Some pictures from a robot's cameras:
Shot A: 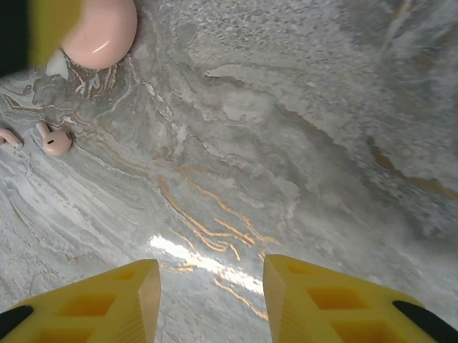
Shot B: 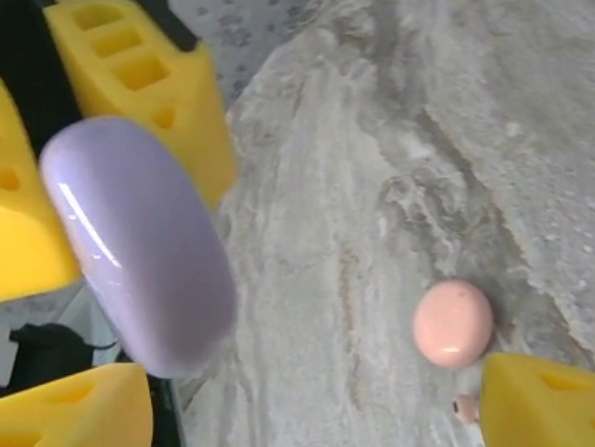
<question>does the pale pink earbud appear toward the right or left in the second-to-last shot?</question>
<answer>left</answer>
